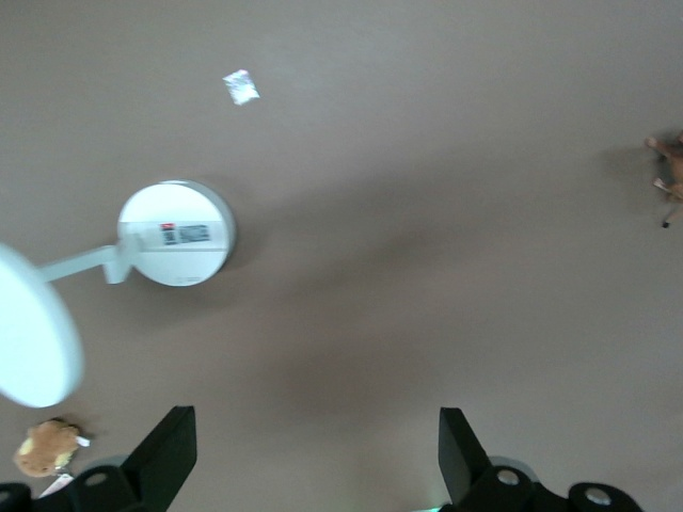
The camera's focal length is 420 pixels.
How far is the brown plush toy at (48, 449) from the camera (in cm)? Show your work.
Real span ≈ 6.0 cm
Opposite edges: (28, 438), (69, 460)
Span in pixels = √((69 - 28)² + (460 - 438)²) = 47 px
Distance = focal length × real span / span in pixels = 420 × 6.0 / 47 = 53.6 cm
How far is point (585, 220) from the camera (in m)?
0.498
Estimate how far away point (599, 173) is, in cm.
48.0
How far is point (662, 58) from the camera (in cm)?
44.4
